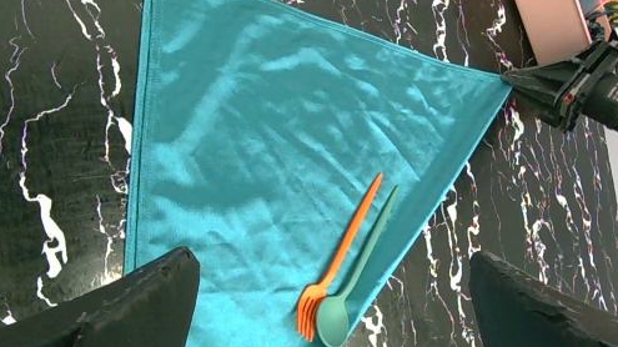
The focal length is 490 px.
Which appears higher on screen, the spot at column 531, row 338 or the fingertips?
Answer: the fingertips
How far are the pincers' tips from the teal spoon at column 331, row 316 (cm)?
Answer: 28.6 cm
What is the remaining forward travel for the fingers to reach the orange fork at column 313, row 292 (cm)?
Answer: 12.6 cm
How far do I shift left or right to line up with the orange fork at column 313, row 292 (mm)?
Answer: left 24 mm
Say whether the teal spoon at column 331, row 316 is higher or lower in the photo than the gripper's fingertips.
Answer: lower
